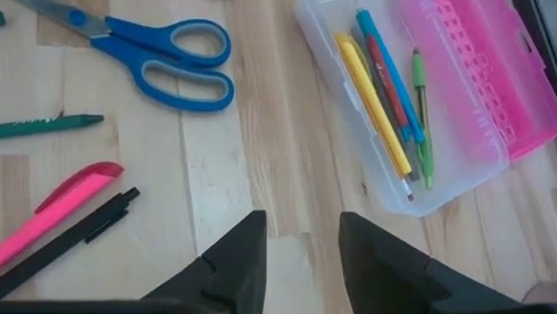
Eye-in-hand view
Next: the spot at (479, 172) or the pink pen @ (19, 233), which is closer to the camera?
the pink pen @ (19, 233)
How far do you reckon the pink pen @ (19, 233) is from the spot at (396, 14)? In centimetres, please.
37.0 centimetres
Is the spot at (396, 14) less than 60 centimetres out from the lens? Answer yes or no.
yes
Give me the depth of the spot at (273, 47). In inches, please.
12.4 inches
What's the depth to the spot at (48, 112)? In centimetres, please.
23.0 centimetres
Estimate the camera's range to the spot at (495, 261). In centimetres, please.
35.5 centimetres
